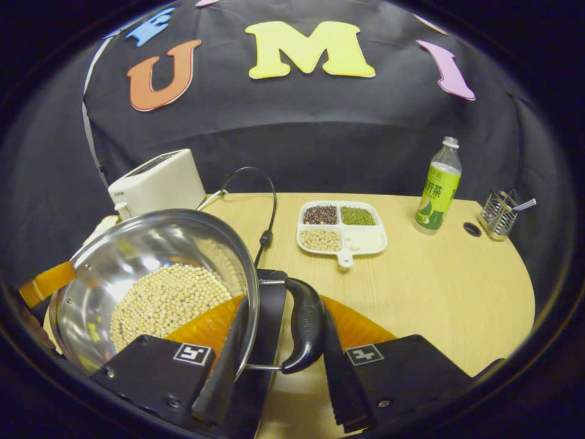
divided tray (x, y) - x=341, y=230
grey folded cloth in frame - no
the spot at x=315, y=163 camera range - 55 cm
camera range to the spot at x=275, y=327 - 16 cm
